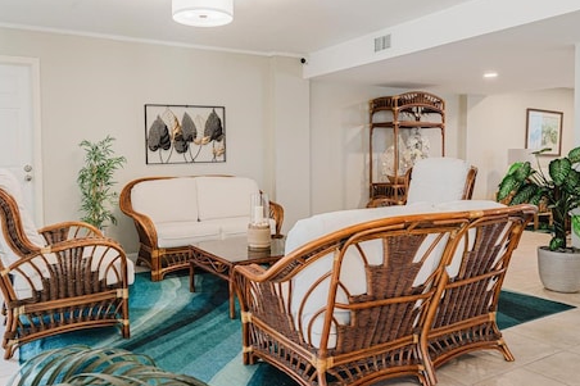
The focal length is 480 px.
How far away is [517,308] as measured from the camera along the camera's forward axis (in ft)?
12.5

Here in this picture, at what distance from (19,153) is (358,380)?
13.5 feet

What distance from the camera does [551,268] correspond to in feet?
13.8

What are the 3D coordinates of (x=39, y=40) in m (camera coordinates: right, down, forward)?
(-2.56, -1.56, 4.68)

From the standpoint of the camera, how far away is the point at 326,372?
7.24 ft

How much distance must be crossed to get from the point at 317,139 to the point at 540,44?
2952mm

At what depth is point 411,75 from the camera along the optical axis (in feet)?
20.1

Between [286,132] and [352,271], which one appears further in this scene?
[286,132]

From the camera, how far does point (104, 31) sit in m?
4.85

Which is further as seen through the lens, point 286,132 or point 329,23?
point 286,132

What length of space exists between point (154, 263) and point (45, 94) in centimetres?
210

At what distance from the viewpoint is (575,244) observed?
4606 mm

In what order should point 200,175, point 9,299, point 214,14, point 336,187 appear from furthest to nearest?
point 336,187 > point 200,175 > point 214,14 > point 9,299

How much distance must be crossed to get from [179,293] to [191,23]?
2228 mm

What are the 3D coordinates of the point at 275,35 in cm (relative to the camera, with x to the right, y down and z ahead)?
(-16, -171, 513)

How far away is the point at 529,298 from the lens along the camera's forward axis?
13.4ft

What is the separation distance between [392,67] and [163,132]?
2726 millimetres

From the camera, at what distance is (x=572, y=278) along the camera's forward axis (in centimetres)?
415

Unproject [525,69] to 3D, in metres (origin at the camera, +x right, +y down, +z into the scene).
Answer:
(2.75, -1.45, 5.79)

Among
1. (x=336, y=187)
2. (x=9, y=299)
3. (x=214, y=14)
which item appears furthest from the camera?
(x=336, y=187)

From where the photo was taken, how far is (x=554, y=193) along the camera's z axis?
4205mm

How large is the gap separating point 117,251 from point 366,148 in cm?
481

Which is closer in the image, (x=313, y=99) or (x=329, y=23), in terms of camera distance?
(x=329, y=23)
